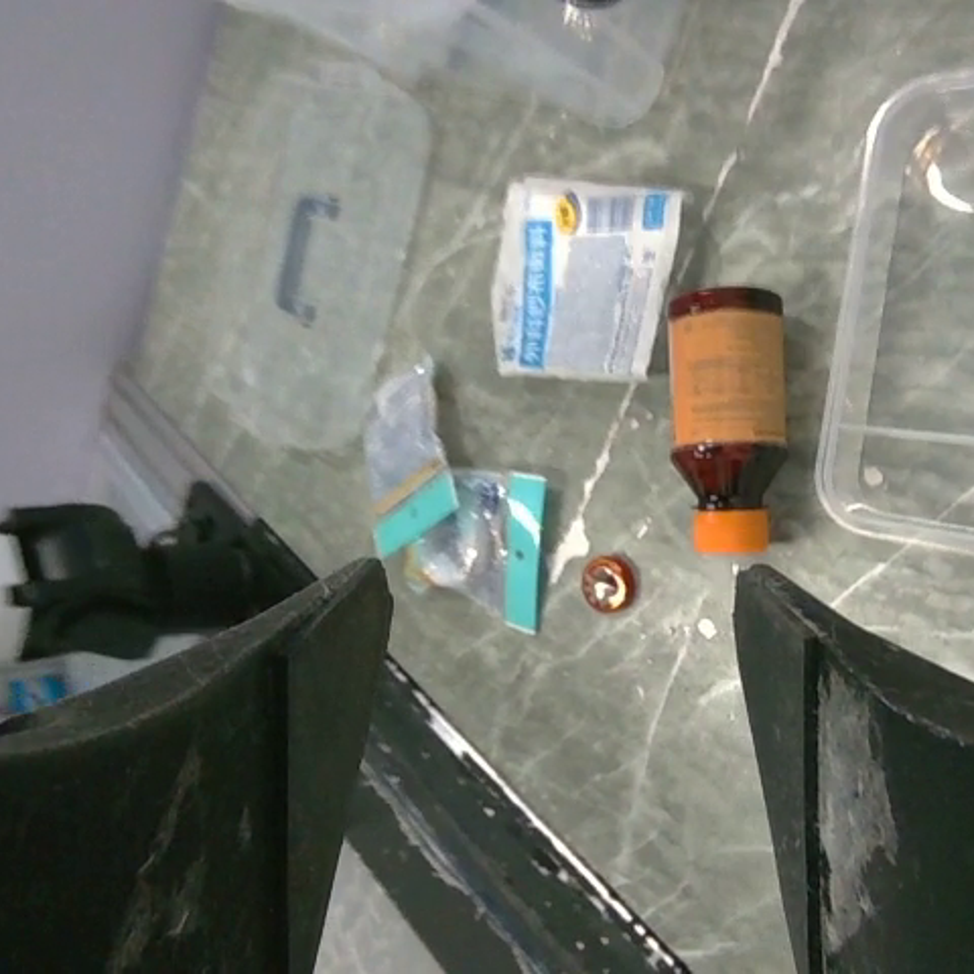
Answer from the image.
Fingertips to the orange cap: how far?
The orange cap is 6.1 inches away.
